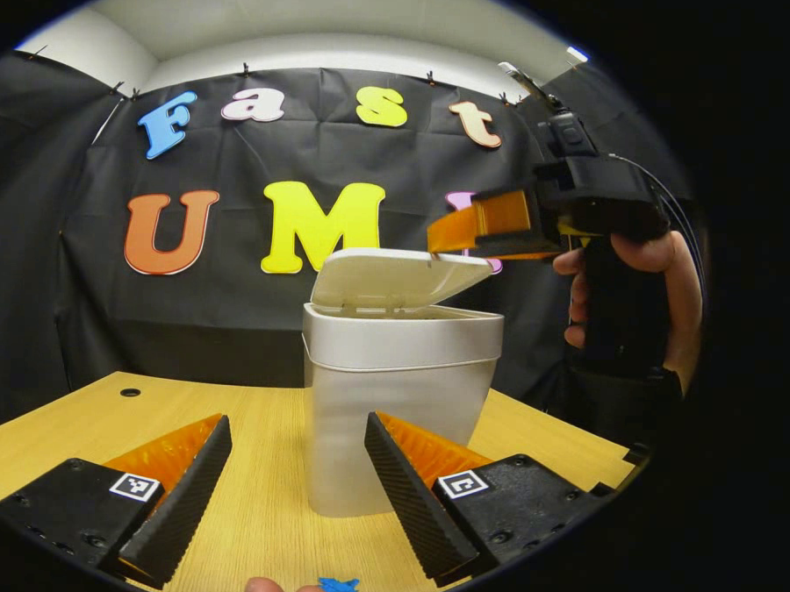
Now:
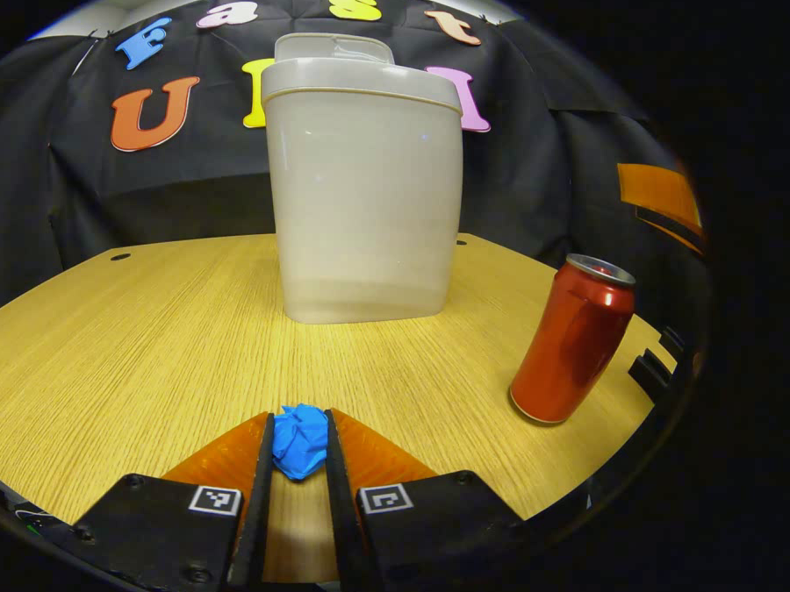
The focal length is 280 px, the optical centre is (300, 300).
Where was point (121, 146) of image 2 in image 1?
[134, 264]
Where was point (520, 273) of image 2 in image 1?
[519, 434]
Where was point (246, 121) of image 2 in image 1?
[264, 264]
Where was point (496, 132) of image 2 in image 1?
[506, 268]
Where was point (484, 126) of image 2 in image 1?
[497, 267]
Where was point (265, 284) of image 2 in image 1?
[288, 476]
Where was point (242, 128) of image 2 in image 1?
[260, 272]
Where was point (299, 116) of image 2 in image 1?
[355, 399]
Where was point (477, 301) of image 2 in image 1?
hidden
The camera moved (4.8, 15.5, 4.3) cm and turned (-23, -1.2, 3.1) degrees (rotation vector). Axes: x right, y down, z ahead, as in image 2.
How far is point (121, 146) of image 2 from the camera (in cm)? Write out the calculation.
Match in image 1: (134, 264)
Lens distortion: too large to triangulate
Estimated depth ≈ 57.5 cm
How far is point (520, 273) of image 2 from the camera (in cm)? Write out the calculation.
Match in image 1: (519, 434)
Lens distortion: too large to triangulate
Estimated depth ≈ 35.9 cm
